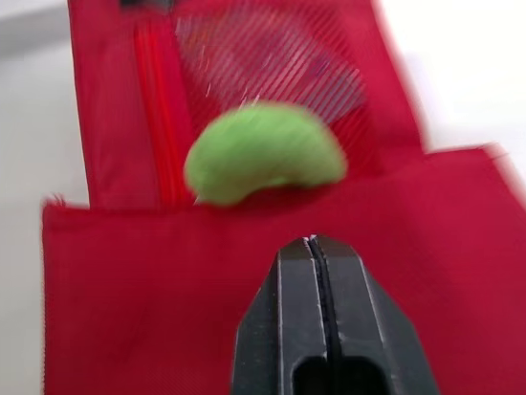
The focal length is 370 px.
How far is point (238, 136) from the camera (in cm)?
11.8
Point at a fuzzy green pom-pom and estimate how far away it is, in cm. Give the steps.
Position in the image: (263, 145)
Endpoints: (252, 106), (269, 186)
Apparent span = sqrt((269 - 252)^2 + (186 - 106)^2) = 82 px
True span ≈ 2.7 cm
Depth = focal length * true span / apparent span = 370 * 2.7 / 82 = 12.2 cm
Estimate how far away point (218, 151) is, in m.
0.120
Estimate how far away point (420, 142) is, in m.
0.165
